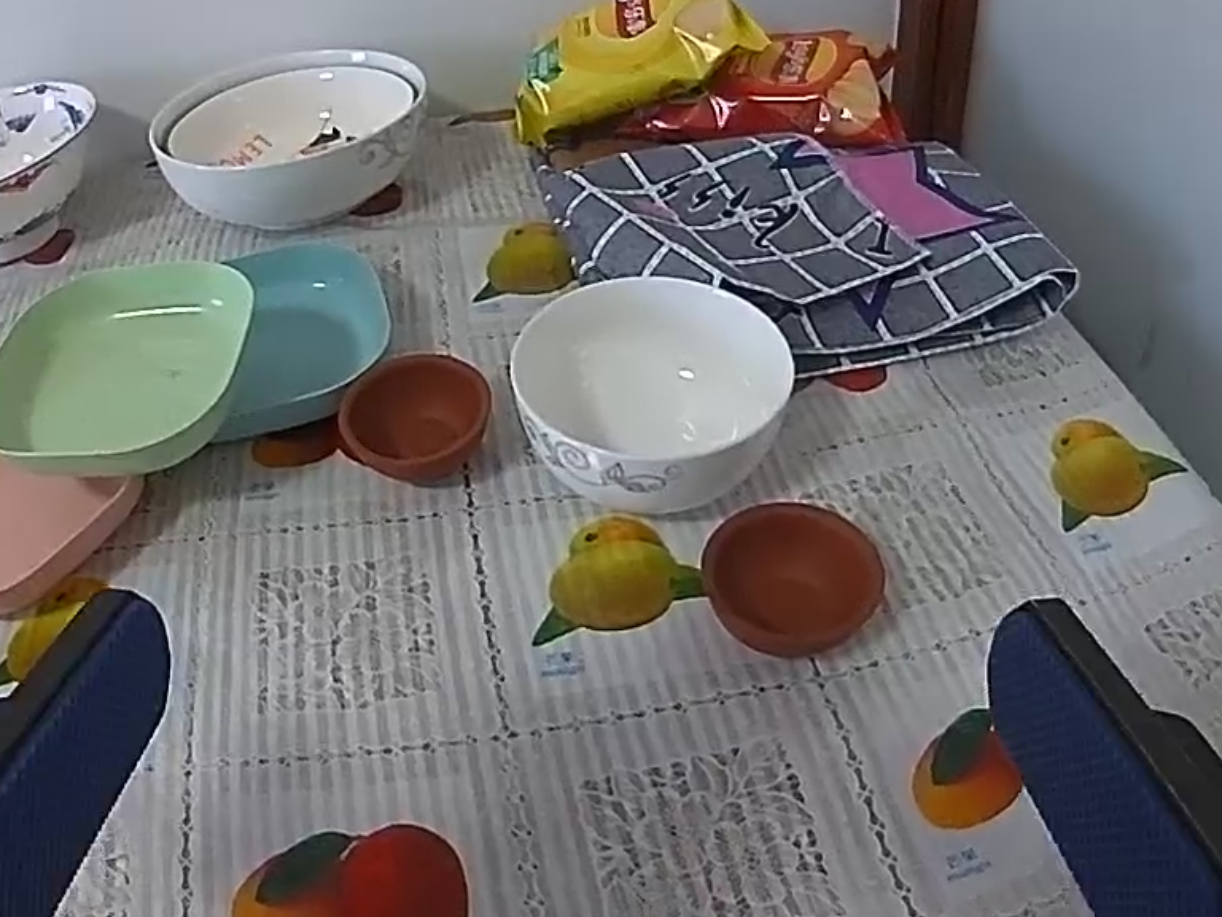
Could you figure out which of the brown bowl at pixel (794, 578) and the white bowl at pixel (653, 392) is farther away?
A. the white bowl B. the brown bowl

A.

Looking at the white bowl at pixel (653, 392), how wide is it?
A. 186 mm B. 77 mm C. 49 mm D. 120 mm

D.

